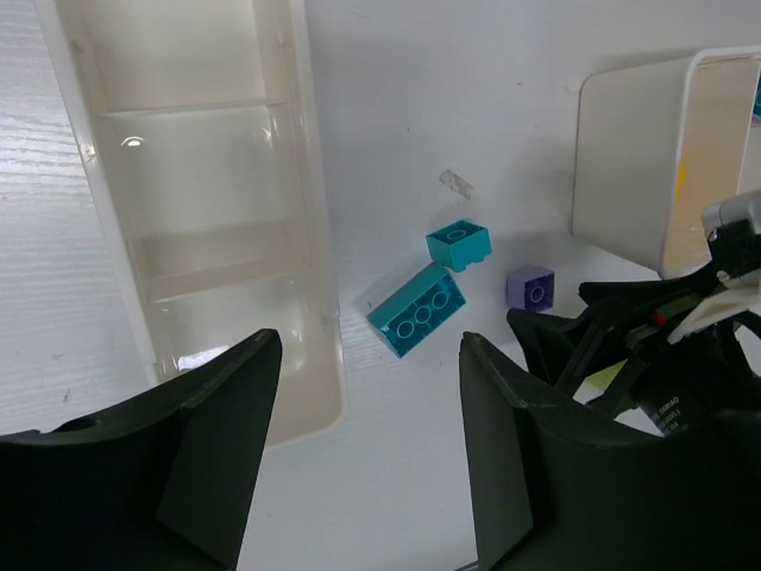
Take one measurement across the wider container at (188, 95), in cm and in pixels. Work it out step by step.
Actual span ~ 9.7 cm
Edges: (103, 228), (325, 202)
Span in the image = sqrt((325 - 103)**2 + (228 - 202)**2) = 224 px
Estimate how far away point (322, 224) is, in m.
0.23
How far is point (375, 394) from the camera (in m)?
0.36
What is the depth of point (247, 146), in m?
0.26
